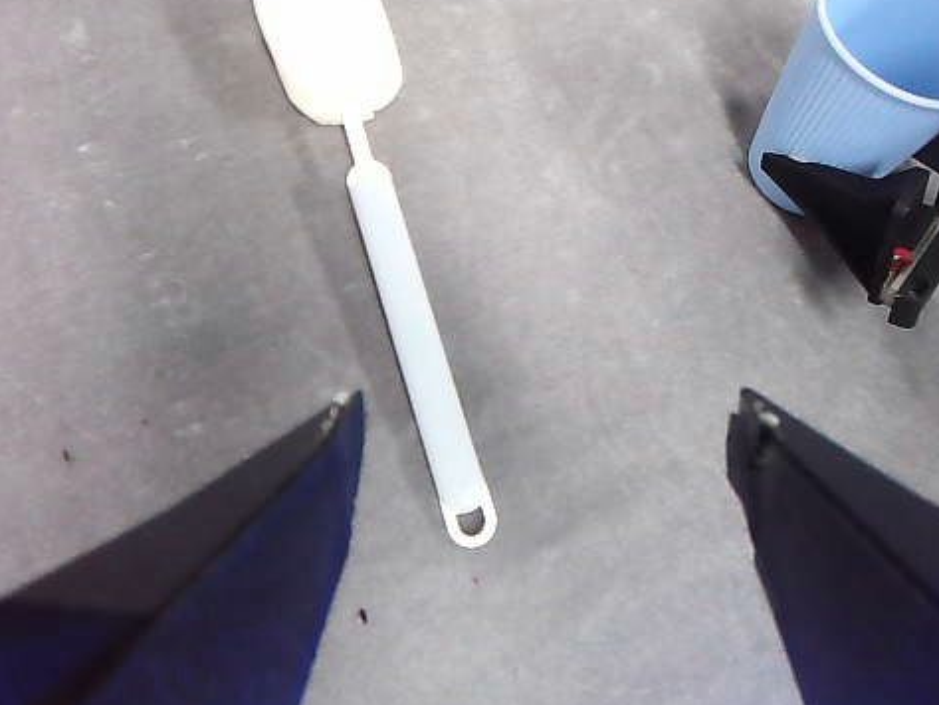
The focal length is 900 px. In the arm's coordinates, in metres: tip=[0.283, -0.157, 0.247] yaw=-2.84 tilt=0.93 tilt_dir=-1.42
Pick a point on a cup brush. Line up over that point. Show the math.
Cup brush: at (387, 246)
Where the gripper would land: (423, 649)
Offset right in the picture ≈ -0.028 m
Offset up in the picture ≈ 0.151 m
Picture right, in the arm's axes = (cos(yaw), sin(yaw)) = (cos(-2.84), sin(-2.84)) = (-0.955, -0.297)
Picture up, in the arm's axes = (-sin(yaw), cos(yaw)) = (0.297, -0.955)
Move = offset right × picture right + offset up × picture up = -0.028 × (-0.955, -0.297) + 0.151 × (0.297, -0.955) = (0.072, -0.136) m
Goal = tip + move = (0.283, -0.157) + (0.072, -0.136) = (0.355, -0.293) m
Distance to move = √(0.072² + (-0.136)²) = 0.154 m
Lined up before moving (within 0.02 m)? 0.154 ≥ 0.02, so no
